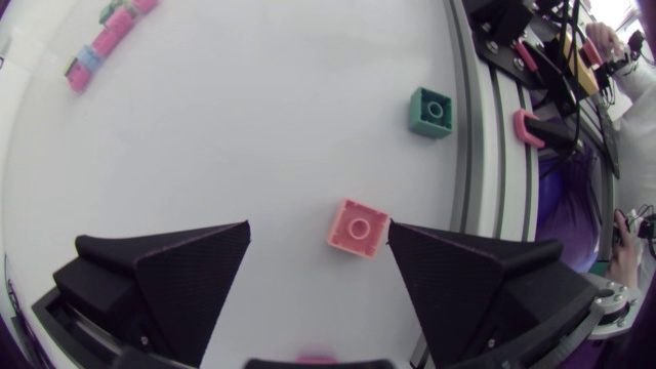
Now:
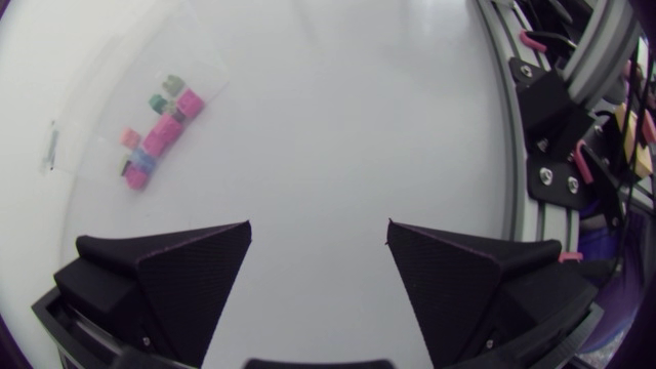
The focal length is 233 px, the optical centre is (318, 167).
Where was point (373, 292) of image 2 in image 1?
[336, 139]
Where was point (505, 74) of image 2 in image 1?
out of view
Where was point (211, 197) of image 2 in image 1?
[158, 72]
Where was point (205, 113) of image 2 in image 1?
[157, 11]
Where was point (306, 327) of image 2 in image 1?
[263, 189]
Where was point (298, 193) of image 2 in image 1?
[252, 52]
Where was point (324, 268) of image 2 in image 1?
[280, 116]
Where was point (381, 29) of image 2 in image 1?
out of view
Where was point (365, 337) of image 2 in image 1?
[334, 195]
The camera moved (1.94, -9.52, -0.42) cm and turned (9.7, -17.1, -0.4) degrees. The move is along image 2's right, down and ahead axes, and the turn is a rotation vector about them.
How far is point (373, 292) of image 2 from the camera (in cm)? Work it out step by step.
Same point in image 1: (336, 139)
Lens distortion: too large to triangulate
Depth by eye ≈ 16.8 cm
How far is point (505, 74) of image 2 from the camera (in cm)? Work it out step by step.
Same point in image 1: out of view, so can't triangulate
Depth by eye ≈ 19.7 cm
